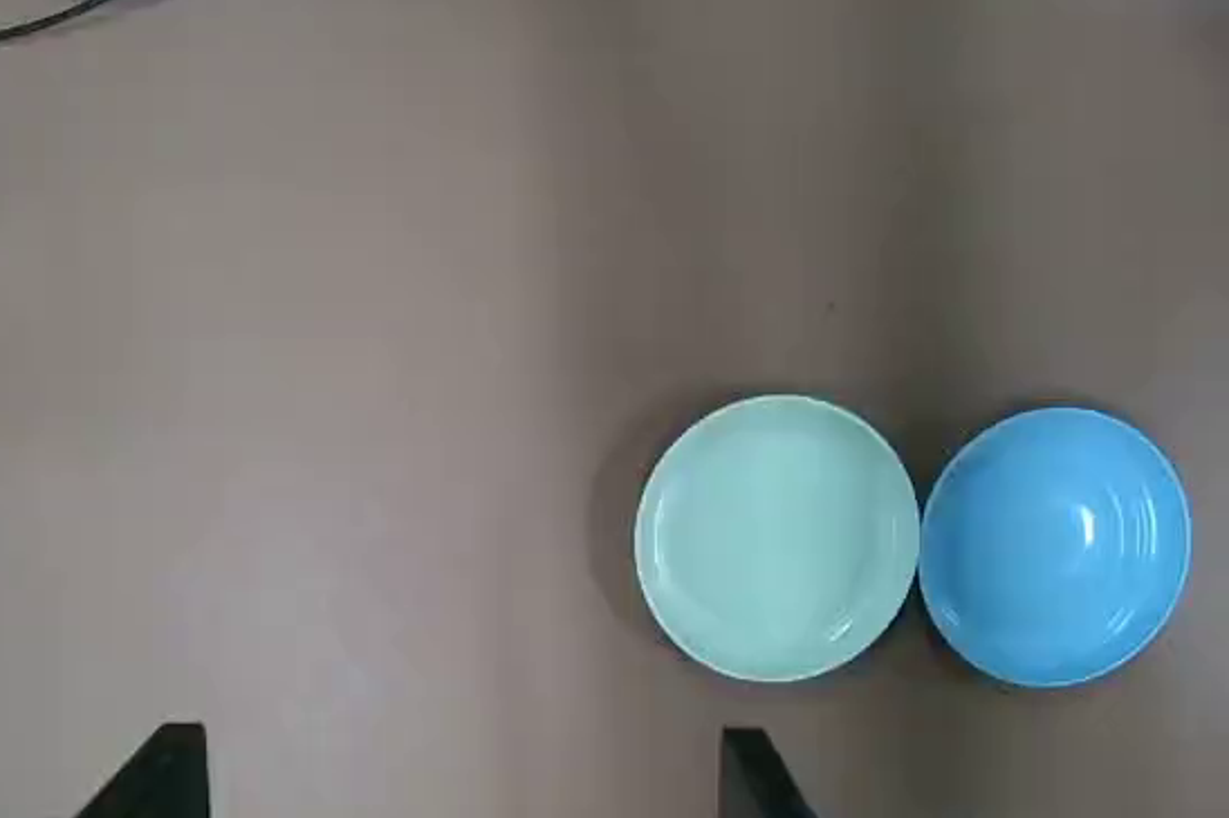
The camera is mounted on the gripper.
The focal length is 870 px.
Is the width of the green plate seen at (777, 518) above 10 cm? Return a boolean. true
